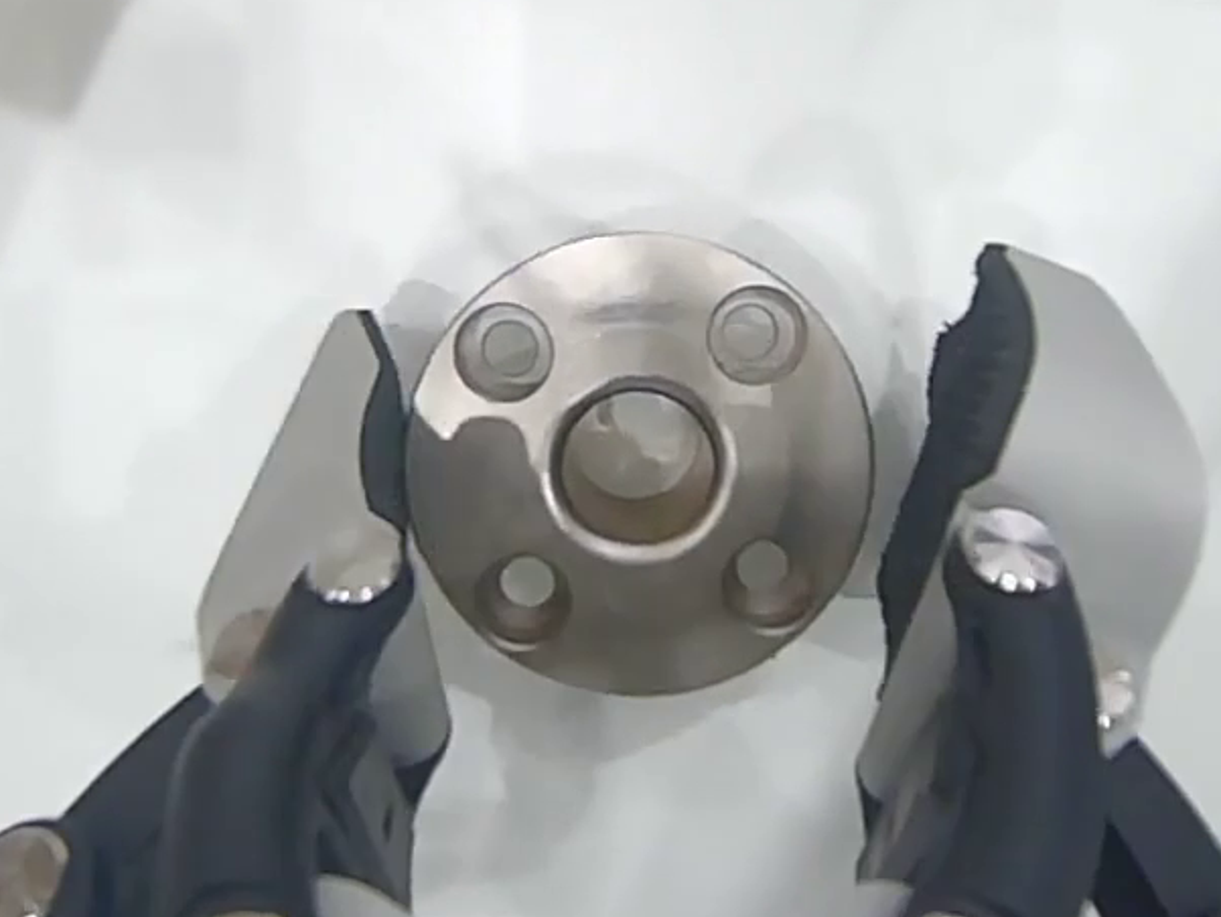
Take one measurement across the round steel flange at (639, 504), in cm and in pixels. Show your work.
Actual size ≈ 5.3 cm
Endpoints: (639, 234), (639, 692)
Size in pixels = 692 - 234 = 458 px
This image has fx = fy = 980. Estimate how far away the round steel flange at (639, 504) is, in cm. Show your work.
Depth = focal length × actual size / size in pixels = 980 × 5.3 / 458 = 11.3 cm
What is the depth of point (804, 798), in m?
0.14
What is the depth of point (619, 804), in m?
0.14
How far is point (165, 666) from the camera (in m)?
0.14
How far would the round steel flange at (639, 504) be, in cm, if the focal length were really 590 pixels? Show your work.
Depth = focal length × actual size / size in pixels = 590 × 5.3 / 458 = 6.8 cm
